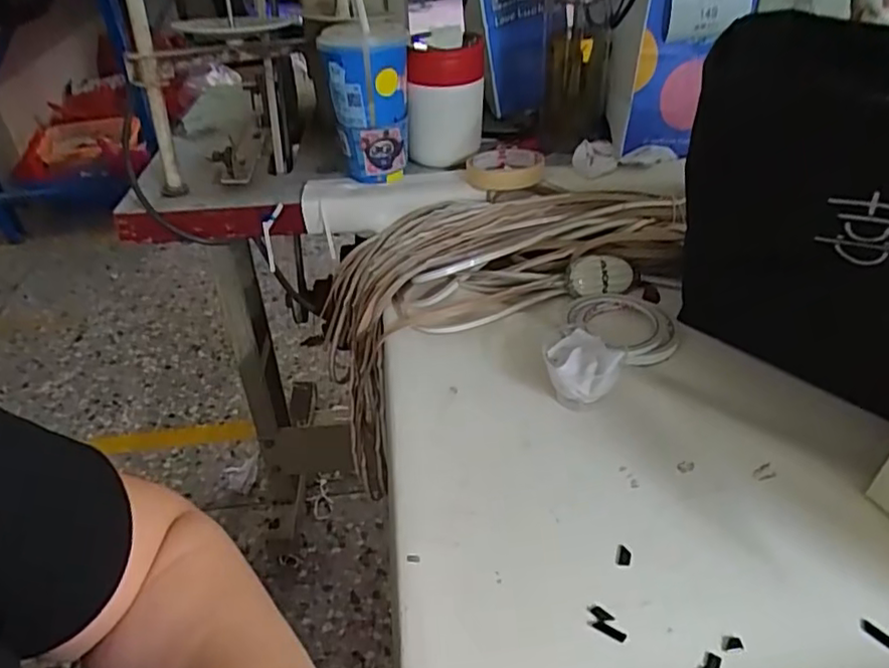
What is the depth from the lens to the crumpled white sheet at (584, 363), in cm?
51.4
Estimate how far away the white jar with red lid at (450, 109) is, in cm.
70.6
